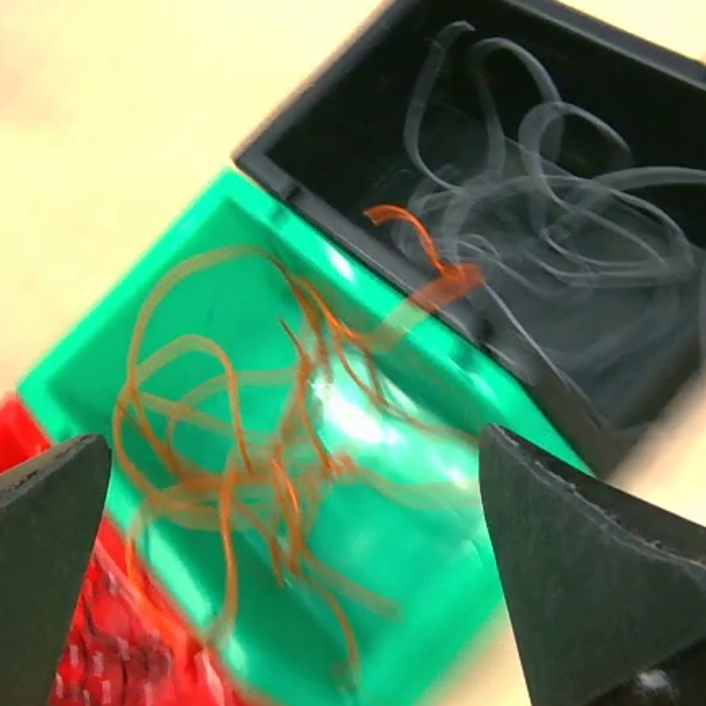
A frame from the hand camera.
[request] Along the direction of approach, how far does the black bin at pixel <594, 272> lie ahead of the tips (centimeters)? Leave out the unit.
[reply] 12.1
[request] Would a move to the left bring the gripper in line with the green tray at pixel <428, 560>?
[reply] no
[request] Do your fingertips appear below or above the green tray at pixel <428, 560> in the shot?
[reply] above
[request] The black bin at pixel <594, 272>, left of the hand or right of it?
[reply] right
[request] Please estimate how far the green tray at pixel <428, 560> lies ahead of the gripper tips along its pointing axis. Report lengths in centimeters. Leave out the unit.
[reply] 2.2
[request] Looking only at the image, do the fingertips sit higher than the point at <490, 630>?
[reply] yes
